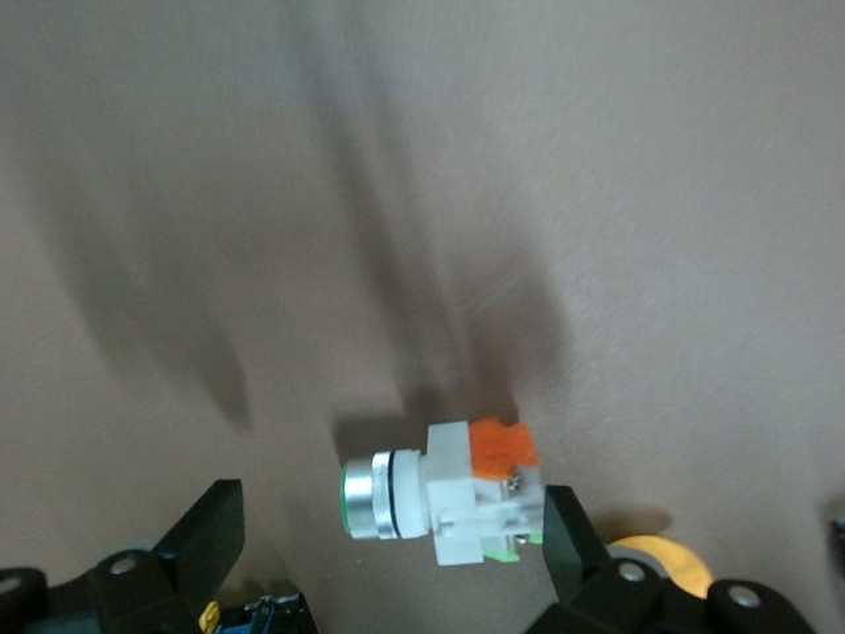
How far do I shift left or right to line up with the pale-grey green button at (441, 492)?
1.5 cm right

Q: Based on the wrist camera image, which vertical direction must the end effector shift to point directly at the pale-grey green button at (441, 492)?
Up

